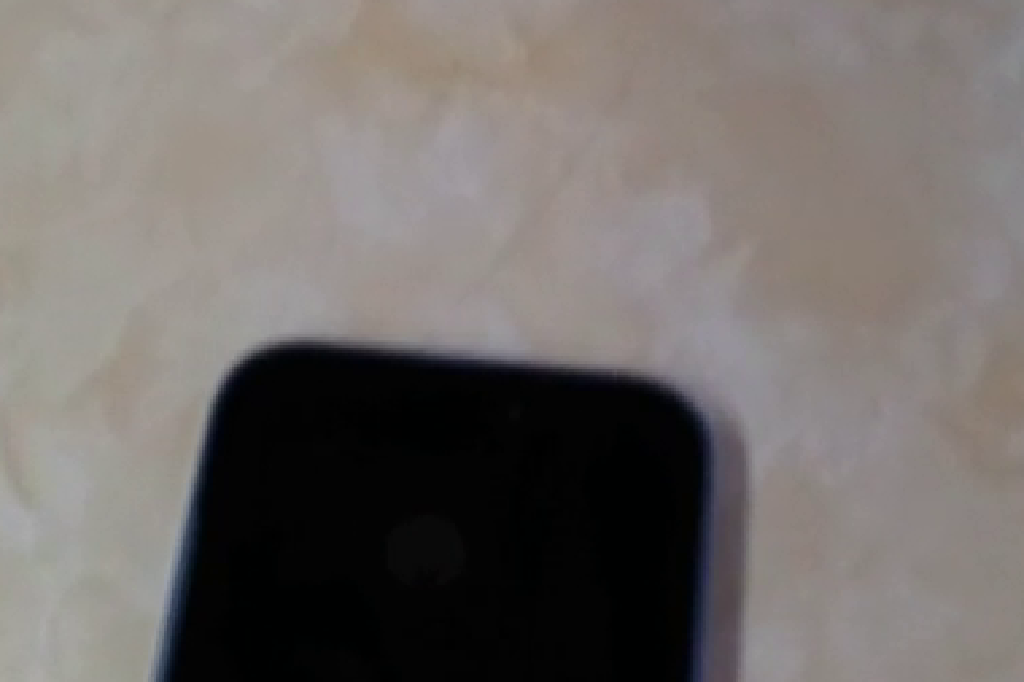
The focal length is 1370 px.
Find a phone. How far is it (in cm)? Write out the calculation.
Position in the image: (427, 675)
Edge pixels: (166, 632), (697, 680)
Size in the image = √((697 − 166)² + (680 − 632)²) = 533 px
Physical size ≈ 7.1 cm
Depth = focal length × physical size / size in the image = 1370 × 7.1 / 533 = 18.2 cm
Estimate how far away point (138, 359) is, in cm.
20.4
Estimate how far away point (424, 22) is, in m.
0.236
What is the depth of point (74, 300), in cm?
20.8
